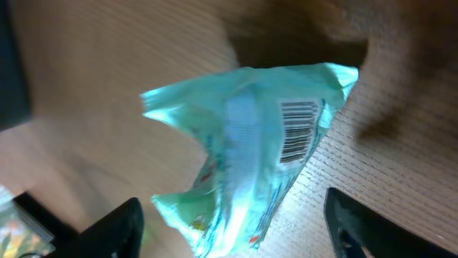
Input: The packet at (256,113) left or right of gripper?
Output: right
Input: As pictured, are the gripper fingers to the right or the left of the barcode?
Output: left
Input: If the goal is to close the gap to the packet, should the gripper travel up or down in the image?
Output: up
